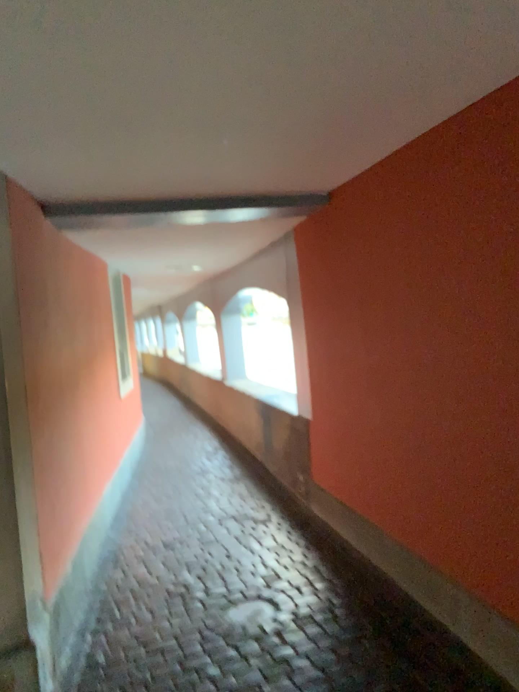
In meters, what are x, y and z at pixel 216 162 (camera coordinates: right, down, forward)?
(-0.17, -0.73, 2.40)

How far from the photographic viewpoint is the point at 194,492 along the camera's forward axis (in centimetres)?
482

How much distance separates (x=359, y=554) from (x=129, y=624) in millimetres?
1278

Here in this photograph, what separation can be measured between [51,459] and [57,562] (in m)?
0.47

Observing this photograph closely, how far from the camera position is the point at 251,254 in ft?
14.9

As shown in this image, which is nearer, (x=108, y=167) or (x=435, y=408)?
(x=108, y=167)

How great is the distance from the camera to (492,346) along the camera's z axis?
2070 millimetres

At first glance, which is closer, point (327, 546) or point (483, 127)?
point (483, 127)

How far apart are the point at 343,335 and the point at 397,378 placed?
63 cm

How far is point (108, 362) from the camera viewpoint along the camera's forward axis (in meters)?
4.89

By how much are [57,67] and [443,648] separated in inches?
97.3

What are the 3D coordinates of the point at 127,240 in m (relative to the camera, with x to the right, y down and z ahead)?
(-0.82, -0.61, 3.62)

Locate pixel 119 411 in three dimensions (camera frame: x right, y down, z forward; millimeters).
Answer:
(-1172, 609, 4895)

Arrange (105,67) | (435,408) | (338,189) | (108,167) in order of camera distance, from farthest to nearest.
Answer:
(338,189) → (435,408) → (108,167) → (105,67)

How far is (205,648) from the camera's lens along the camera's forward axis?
2.53 meters

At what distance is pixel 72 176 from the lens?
2365 millimetres

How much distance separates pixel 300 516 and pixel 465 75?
3098mm

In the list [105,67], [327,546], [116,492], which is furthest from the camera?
[116,492]

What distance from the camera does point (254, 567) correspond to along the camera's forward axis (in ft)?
10.7

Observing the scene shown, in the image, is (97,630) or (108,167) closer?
(108,167)

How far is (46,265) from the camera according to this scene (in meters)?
2.83

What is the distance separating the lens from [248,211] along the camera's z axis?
3.13 m

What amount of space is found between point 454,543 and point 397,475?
49cm
